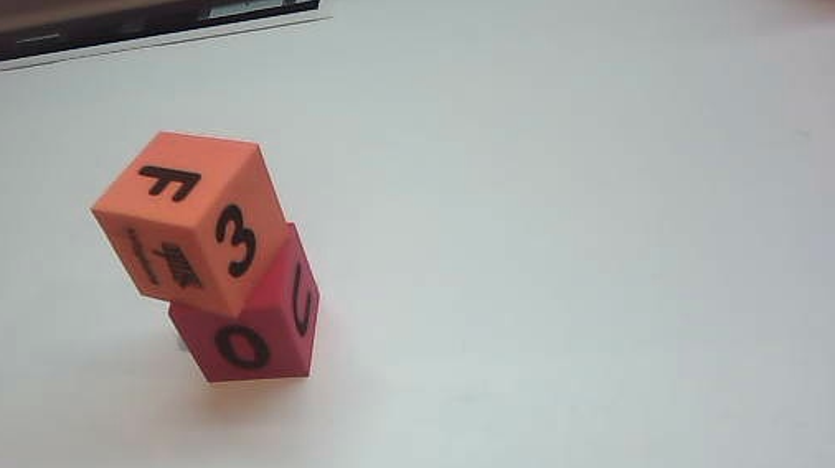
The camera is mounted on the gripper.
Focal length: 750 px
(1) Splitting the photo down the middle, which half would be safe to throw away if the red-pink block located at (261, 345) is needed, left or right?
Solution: Right.
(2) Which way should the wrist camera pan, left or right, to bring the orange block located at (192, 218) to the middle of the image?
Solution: Left.
